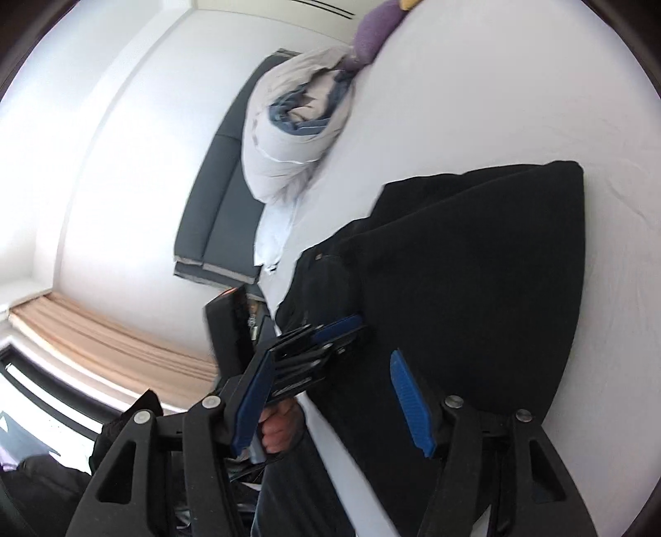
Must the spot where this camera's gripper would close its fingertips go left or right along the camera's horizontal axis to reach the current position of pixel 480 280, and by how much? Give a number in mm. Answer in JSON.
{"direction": "right", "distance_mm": 78}

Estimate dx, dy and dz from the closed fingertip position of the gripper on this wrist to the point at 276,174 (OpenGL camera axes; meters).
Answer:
(-0.182, 0.395, -0.642)

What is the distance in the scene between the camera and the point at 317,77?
2.396 feet

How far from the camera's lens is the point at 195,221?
4.590ft

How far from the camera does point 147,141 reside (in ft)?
4.258

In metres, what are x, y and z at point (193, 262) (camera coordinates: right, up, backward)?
(-0.858, 0.135, -1.418)

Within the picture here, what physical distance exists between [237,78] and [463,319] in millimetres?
2286

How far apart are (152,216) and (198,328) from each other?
0.853m

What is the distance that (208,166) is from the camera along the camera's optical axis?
139.0 centimetres

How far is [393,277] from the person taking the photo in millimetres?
192

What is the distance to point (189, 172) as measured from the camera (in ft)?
4.758

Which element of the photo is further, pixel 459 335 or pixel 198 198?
pixel 198 198

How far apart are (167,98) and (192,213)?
43.88 inches

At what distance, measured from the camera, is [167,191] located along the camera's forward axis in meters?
1.414

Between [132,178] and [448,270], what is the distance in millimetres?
2056

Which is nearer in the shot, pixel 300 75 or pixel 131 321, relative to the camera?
pixel 300 75

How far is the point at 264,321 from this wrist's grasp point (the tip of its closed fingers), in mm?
1291

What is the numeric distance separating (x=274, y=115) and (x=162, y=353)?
1.476 metres

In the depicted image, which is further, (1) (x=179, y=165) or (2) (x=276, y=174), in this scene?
(1) (x=179, y=165)

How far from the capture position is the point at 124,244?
1340mm

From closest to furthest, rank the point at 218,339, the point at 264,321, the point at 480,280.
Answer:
the point at 480,280, the point at 218,339, the point at 264,321

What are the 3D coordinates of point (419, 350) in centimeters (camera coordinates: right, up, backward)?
(5.6, -4.2, -15.1)

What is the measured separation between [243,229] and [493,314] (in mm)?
1492

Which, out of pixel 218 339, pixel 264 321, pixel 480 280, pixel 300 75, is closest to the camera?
pixel 480 280

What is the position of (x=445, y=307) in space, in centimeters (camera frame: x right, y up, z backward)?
(6.7, -1.4, -13.8)

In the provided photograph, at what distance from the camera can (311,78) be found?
2.362ft

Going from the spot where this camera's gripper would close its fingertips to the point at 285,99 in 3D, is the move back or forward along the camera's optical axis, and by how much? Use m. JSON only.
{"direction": "forward", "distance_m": 0.530}
